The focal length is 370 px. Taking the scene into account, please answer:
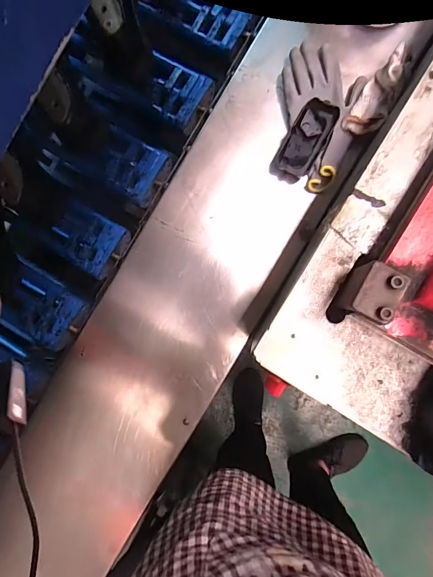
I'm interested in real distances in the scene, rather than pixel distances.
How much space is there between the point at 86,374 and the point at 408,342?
18.02 inches

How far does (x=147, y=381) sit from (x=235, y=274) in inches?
8.47

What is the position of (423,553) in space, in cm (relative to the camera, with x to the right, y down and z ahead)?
(68.1, 87.6, 120.9)

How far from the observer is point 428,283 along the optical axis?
1.074 feet

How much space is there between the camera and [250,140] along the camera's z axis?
0.561 m

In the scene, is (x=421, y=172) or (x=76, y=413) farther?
(x=76, y=413)

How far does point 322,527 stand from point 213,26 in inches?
32.40

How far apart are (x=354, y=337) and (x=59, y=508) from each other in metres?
0.521

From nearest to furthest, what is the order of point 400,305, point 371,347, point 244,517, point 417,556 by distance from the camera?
point 400,305 → point 371,347 → point 244,517 → point 417,556

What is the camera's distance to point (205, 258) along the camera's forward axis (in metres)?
0.560

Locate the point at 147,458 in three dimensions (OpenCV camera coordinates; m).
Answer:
(-0.106, 0.260, 0.561)

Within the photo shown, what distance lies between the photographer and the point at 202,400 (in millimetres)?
557

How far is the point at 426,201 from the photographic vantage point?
1.114 feet

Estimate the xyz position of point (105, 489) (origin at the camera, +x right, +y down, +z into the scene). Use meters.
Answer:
(-0.172, 0.312, 0.570)

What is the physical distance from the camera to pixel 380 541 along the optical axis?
1.291 m

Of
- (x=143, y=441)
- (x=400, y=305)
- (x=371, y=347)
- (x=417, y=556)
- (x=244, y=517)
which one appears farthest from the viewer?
(x=417, y=556)

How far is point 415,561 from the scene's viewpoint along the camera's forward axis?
1.227 meters

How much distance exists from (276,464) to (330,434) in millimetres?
207

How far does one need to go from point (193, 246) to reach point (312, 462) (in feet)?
2.884

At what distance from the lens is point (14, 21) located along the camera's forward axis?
7.68 inches

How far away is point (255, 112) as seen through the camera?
22.12 inches

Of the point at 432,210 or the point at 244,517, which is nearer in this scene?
the point at 432,210

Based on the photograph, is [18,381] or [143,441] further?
[143,441]
